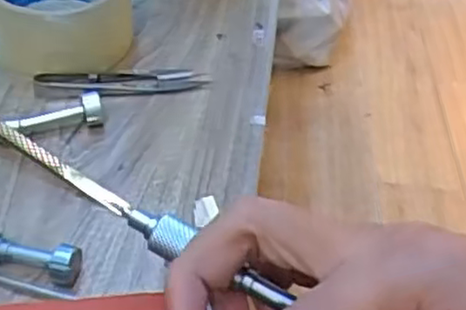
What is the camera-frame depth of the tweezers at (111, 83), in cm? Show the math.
Edges: (36, 85), (210, 79)
Actual size across the view ~ 10.8 cm
Apparent size = sqrt((210 - 36)**2 + (85 - 79)**2) = 174 px
Focal length ~ 690 px
Distance = focal length * actual size / apparent size = 690 * 10.8 / 174 = 42.8 cm
